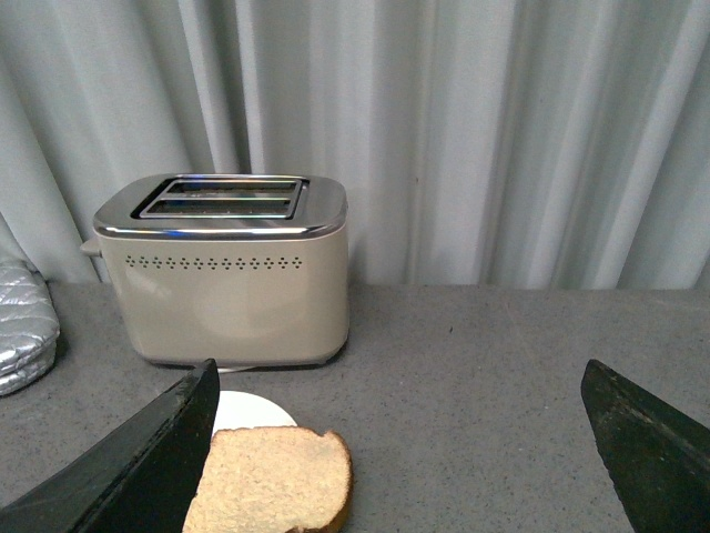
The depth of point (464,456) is 40.6cm.
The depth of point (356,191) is 62.0cm.
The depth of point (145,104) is 53.2cm.
